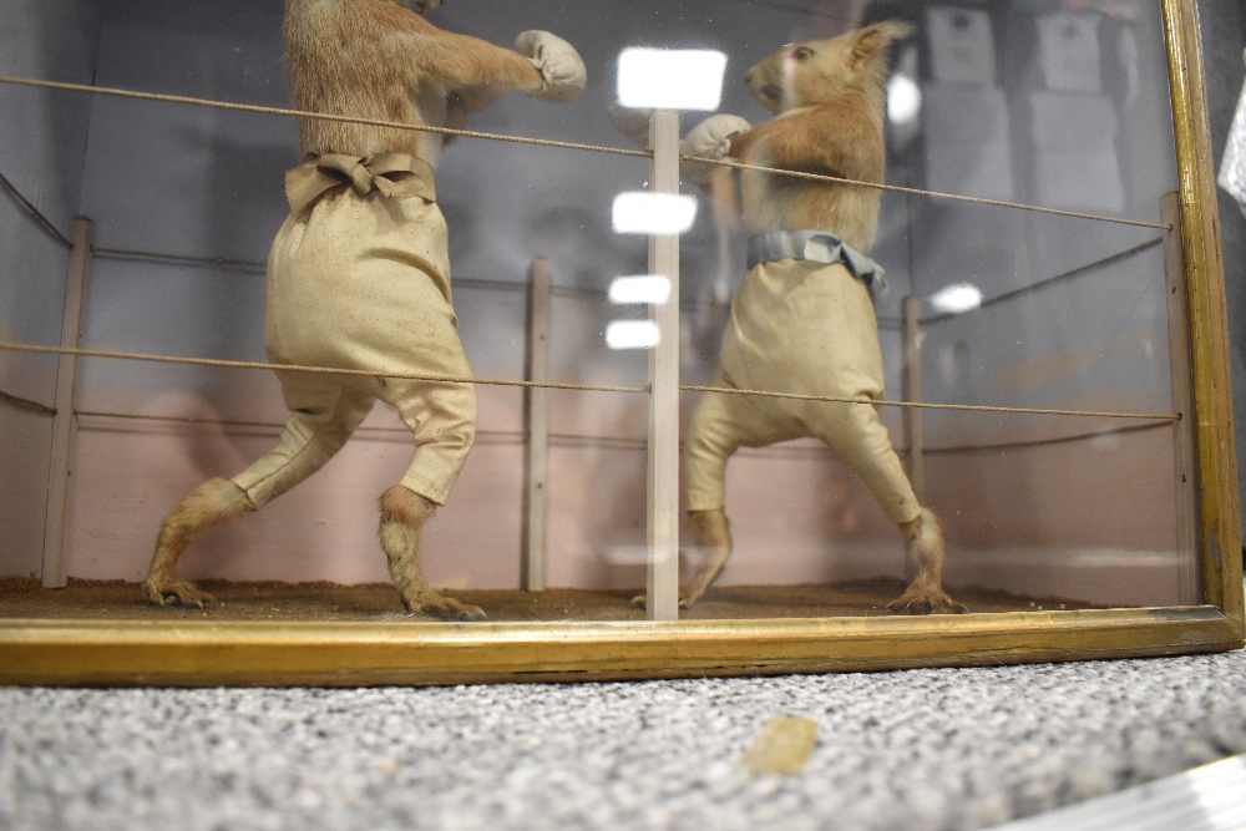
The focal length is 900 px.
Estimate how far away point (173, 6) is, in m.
0.322
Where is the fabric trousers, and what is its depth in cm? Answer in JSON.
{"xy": [368, 327], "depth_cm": 26.7}
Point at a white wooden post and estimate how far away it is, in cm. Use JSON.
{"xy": [664, 386], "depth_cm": 24.9}
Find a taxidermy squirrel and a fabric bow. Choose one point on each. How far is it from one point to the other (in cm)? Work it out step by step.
Taxidermy squirrel: pixel (804, 290), depth ≈ 32.2 cm
Fabric bow: pixel (359, 177), depth ≈ 27.4 cm
Gap across the image ≈ 14.8 cm
Depth gap = 32.2 − 27.4 = 4.8 cm
Straight-line distance = √(gap across the image² + depth gap²) = √(14.8² + 4.8²) = 15.6 cm
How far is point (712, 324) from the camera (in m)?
0.335
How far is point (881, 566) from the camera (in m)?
0.333
